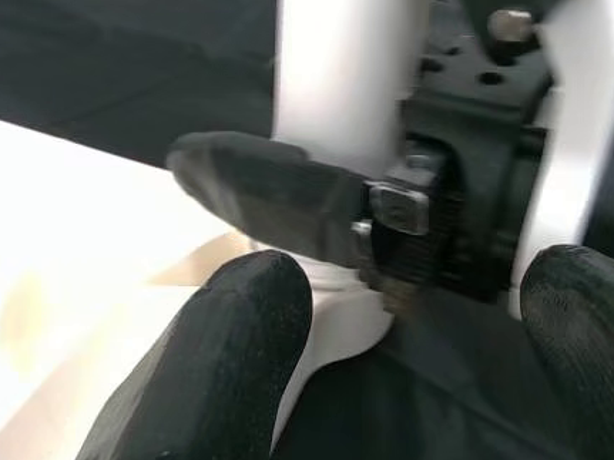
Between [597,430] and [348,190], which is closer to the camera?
[597,430]

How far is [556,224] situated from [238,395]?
0.205ft

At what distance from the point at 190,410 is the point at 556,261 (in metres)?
0.06

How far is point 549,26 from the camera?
8.6cm

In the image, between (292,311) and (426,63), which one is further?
(426,63)

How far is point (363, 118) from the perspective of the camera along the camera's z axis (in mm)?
124

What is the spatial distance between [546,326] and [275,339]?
0.145 feet

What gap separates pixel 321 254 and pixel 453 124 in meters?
0.04

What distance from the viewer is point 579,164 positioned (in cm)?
9.1

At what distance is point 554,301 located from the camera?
0.09 meters

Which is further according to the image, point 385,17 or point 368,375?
point 368,375

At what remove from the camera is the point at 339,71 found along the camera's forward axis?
0.12 metres

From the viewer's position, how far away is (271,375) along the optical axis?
79 mm

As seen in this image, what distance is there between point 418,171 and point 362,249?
1.9cm

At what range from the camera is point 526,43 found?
0.299 feet

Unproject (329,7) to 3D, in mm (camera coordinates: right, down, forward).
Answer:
(5, -44, 115)

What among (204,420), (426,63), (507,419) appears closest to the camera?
(204,420)

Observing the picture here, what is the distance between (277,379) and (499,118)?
62 millimetres

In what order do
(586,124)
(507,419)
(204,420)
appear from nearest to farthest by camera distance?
(204,420) < (586,124) < (507,419)

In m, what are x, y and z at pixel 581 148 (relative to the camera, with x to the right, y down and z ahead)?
(0.044, -0.013, 0.090)

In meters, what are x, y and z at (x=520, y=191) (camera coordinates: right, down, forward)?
(0.041, -0.007, 0.108)

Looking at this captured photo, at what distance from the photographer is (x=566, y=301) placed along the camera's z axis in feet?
0.27

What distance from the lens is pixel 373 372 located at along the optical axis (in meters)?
0.19
